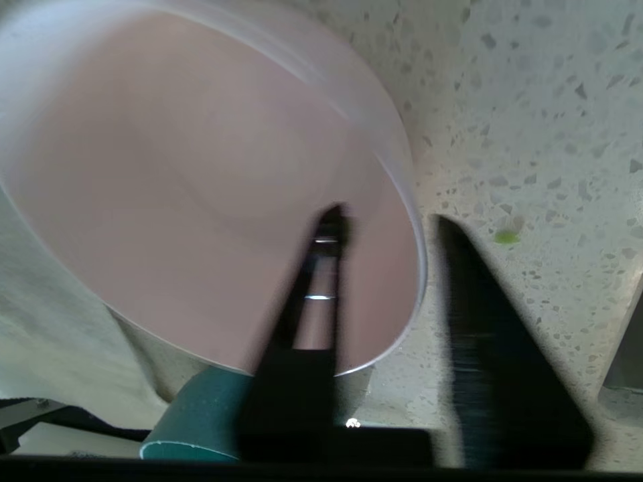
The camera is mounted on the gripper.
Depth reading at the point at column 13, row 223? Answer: 0.224 meters
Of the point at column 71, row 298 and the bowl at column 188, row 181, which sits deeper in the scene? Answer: the point at column 71, row 298
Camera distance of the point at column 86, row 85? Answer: 0.138 meters
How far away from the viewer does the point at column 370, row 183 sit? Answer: 0.148 meters
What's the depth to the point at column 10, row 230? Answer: 0.229 meters
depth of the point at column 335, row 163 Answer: 0.151 meters
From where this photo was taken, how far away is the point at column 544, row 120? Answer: 0.130 meters
